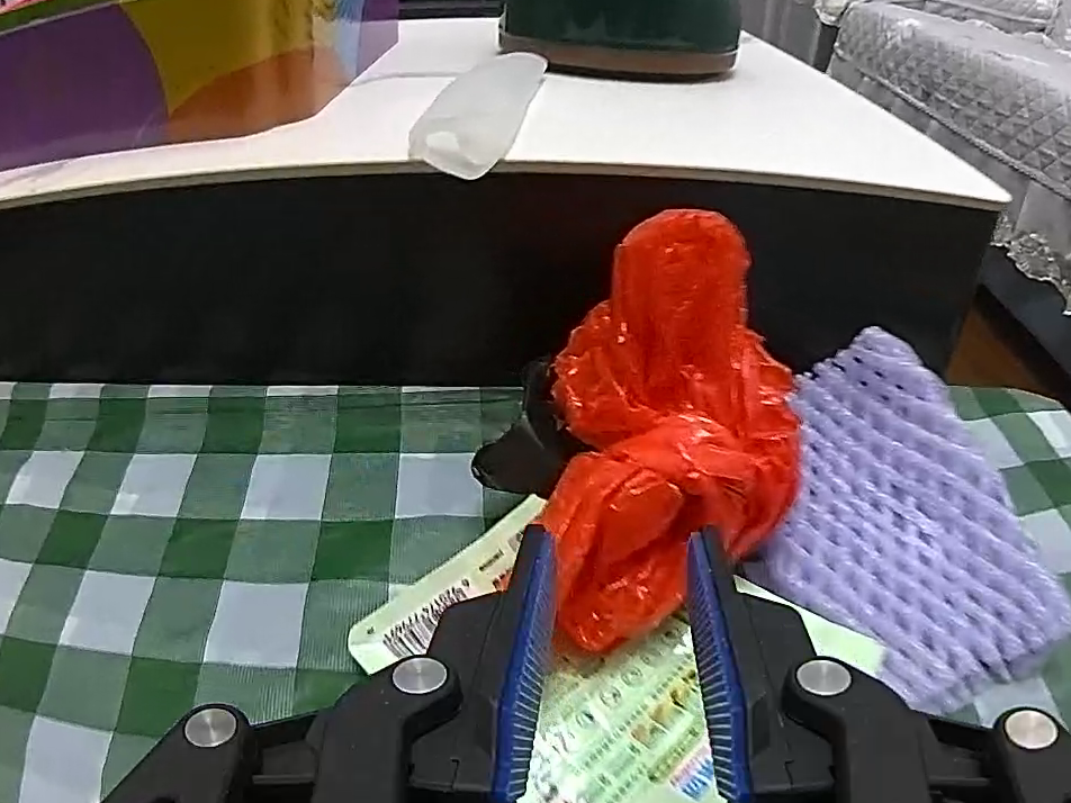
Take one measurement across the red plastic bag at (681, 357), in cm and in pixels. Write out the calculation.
Actual span ~ 10.9 cm
Opposite edges: (657, 622), (695, 210)
Span in the image = sqrt((695 - 657)**2 + (622 - 210)**2) = 414 px
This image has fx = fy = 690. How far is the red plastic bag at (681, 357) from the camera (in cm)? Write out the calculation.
Depth = focal length * actual span / span in the image = 690 * 10.9 / 414 = 18.2 cm
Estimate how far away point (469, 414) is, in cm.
26.9
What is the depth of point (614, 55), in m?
0.33
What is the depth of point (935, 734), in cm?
6.8
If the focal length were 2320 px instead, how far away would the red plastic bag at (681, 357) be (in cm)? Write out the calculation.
Depth = focal length * actual span / span in the image = 2320 * 10.9 / 414 = 61.1 cm
